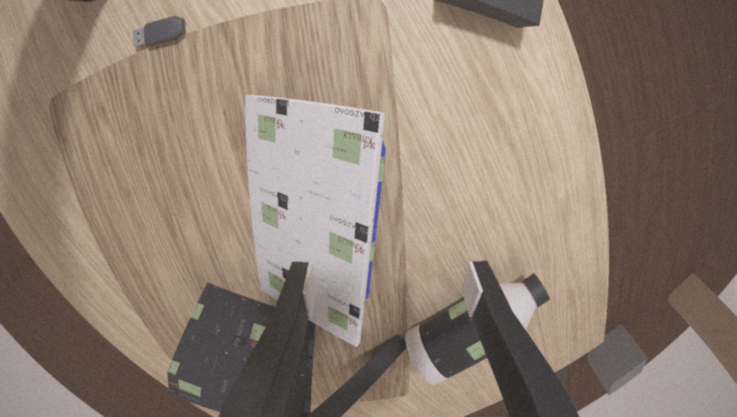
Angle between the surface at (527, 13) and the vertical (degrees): 90°
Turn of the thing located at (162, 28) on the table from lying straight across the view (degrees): 1°
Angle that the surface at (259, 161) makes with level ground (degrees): 36°
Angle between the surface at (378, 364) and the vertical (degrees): 0°
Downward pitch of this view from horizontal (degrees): 63°
